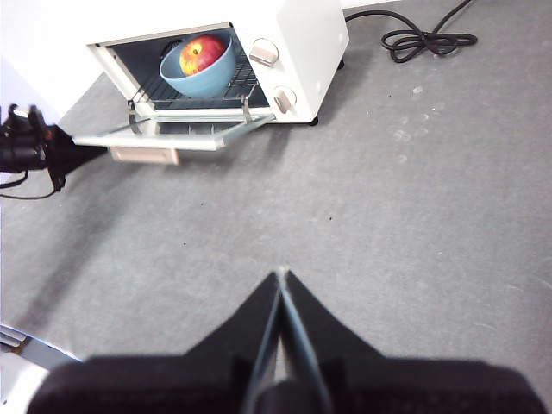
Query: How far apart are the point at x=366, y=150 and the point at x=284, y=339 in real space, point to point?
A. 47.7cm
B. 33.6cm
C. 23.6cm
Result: A
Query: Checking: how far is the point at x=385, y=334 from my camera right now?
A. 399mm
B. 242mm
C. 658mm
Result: A
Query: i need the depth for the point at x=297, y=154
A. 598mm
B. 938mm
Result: A
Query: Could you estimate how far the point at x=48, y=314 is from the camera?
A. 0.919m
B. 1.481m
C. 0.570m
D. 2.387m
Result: C
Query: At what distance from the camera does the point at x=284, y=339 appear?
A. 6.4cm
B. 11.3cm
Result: B
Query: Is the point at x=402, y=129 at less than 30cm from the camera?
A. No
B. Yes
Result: A
